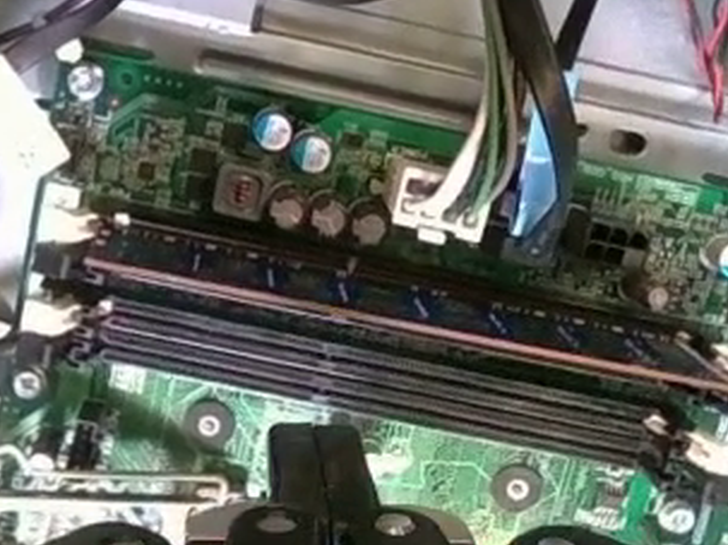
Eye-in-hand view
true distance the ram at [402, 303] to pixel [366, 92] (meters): 0.054
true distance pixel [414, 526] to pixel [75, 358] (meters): 0.107
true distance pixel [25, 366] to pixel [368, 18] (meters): 0.114
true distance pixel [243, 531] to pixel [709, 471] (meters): 0.142
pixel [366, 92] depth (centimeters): 21.9
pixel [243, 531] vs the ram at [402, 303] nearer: pixel [243, 531]
